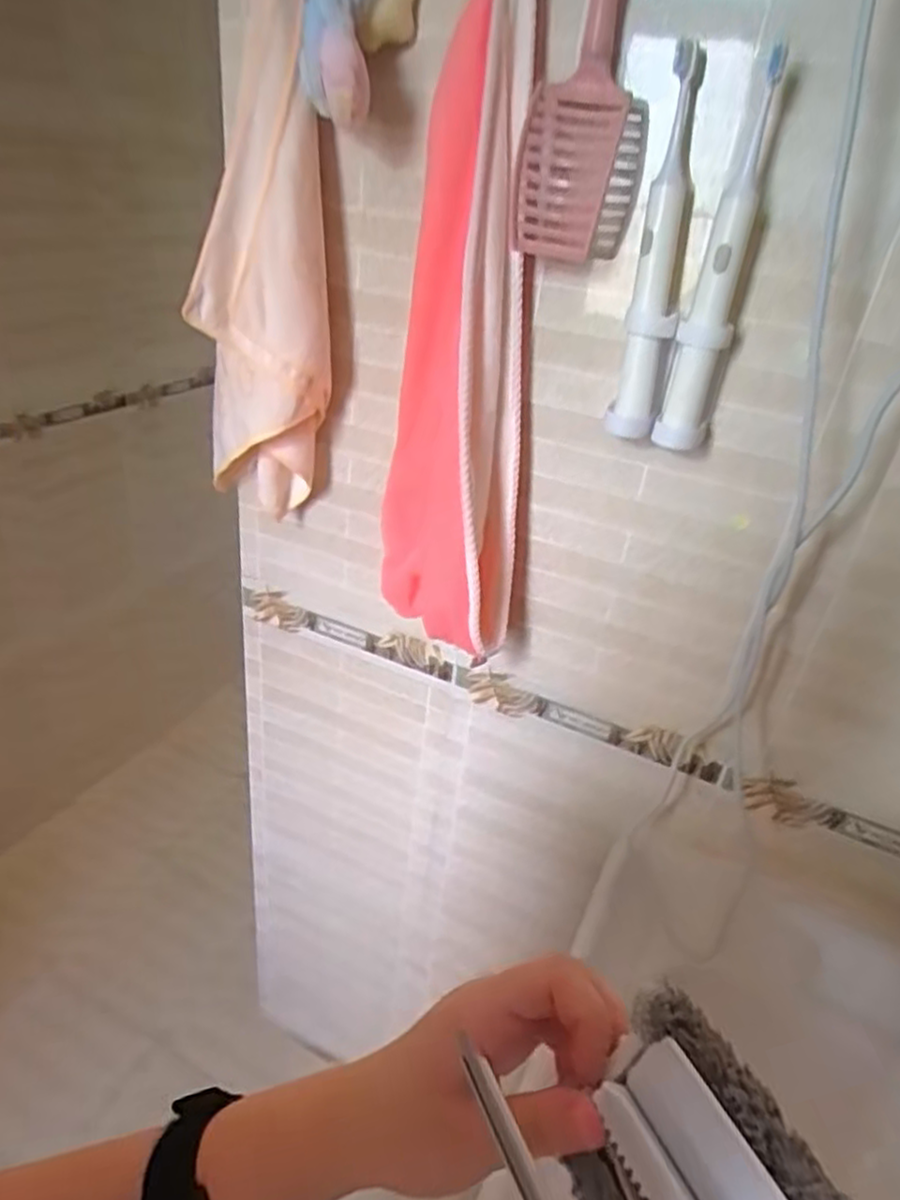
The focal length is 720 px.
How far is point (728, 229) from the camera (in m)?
0.506
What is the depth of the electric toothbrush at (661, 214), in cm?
54.0
